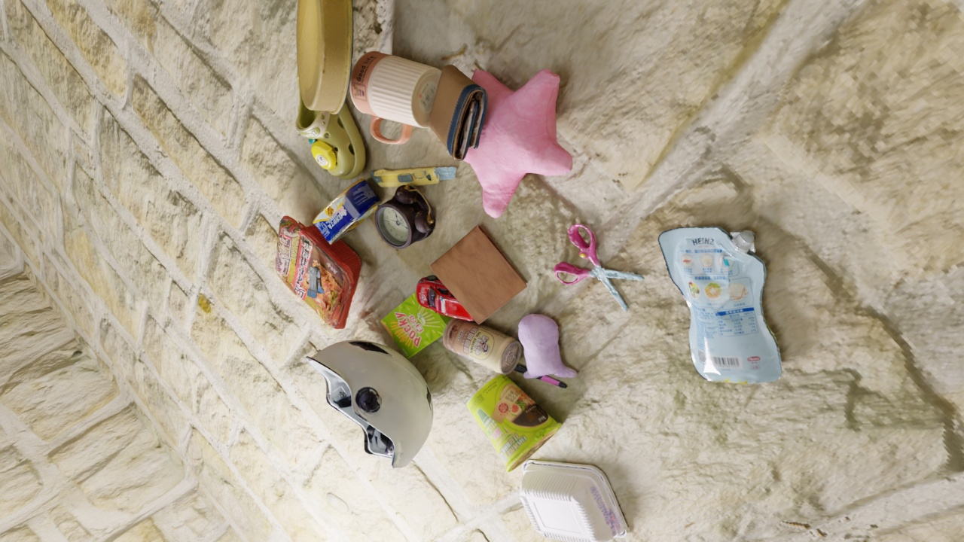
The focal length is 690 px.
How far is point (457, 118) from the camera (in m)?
0.83
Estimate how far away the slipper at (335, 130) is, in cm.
106.1
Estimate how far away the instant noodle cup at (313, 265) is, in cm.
124.0
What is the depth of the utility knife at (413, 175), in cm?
103.2
